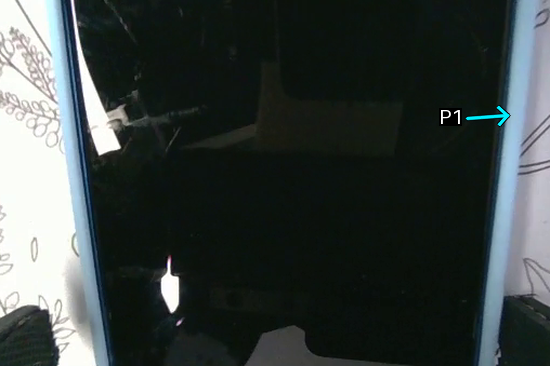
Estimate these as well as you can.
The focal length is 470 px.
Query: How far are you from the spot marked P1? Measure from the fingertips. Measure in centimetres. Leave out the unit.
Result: 6.0
